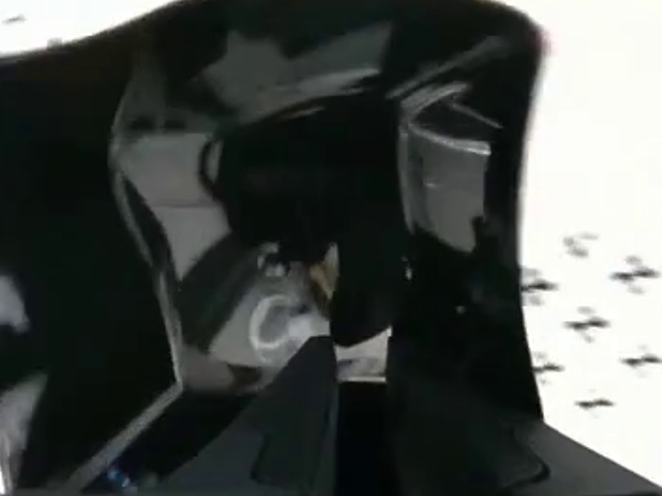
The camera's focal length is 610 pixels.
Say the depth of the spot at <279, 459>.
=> Around 63 mm.
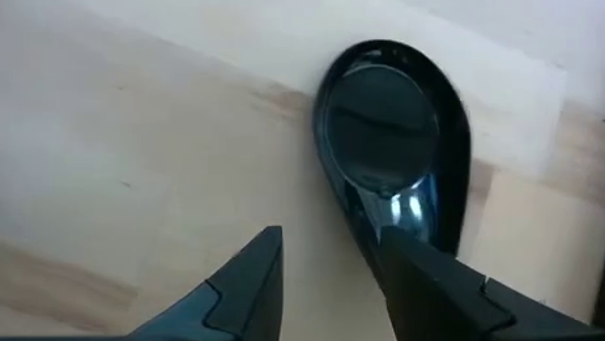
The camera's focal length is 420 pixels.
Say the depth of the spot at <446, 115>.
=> Around 141 mm.
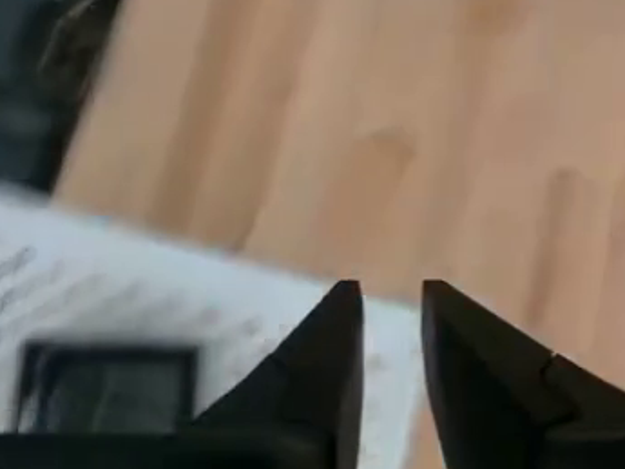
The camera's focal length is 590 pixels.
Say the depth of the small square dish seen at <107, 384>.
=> Around 215 mm.
